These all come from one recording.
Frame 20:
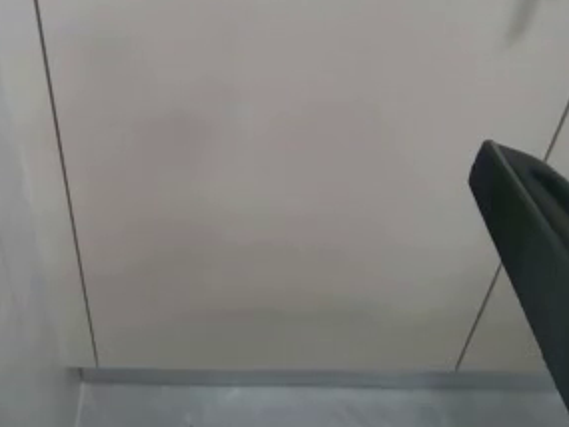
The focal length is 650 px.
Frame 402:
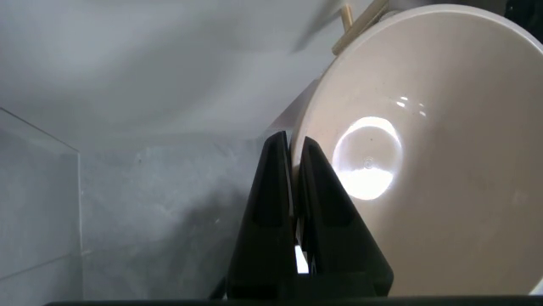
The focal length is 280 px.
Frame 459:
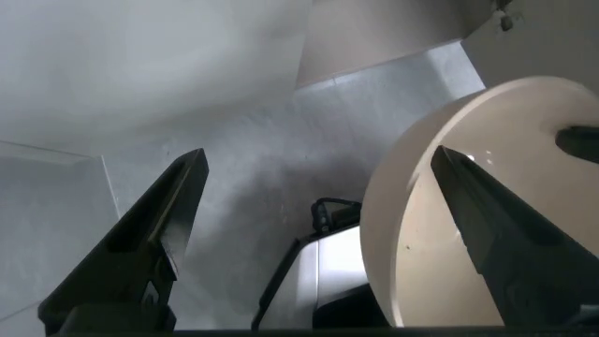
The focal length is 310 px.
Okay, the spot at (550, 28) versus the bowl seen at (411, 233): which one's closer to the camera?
bowl seen at (411, 233)
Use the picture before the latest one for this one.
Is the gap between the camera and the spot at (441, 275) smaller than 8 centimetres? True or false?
false
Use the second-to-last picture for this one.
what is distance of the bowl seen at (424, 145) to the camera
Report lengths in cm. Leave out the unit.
17.5
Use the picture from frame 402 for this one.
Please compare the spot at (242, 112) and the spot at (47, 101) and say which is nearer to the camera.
spot at (47, 101)
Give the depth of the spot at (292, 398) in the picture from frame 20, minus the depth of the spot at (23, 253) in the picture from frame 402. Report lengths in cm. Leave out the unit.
40.8
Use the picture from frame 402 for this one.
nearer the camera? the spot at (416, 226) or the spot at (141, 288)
spot at (416, 226)
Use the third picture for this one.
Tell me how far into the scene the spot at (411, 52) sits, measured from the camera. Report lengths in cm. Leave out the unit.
59.4
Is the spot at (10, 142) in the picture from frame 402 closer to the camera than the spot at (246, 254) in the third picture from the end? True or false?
true
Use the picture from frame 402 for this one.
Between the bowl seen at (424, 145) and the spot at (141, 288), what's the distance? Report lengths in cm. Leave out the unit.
72.0
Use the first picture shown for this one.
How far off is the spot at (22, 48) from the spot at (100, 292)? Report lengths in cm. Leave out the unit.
26.3
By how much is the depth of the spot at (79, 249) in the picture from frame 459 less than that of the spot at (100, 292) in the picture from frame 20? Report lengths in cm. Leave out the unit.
11.1
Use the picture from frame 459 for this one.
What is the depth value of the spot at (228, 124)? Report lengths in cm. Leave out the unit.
68.7
